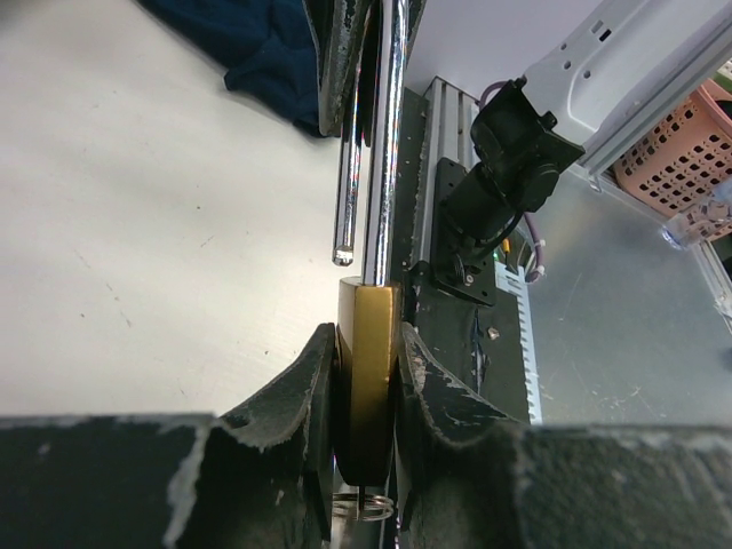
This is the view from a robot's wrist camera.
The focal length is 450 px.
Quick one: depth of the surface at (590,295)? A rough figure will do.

52 cm

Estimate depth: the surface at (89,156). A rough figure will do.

32 cm

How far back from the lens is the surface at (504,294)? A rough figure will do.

44 cm

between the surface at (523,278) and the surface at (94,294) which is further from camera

The surface at (523,278)

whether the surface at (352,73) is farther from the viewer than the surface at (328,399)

Yes

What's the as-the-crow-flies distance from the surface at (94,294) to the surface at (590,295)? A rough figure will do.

49 cm

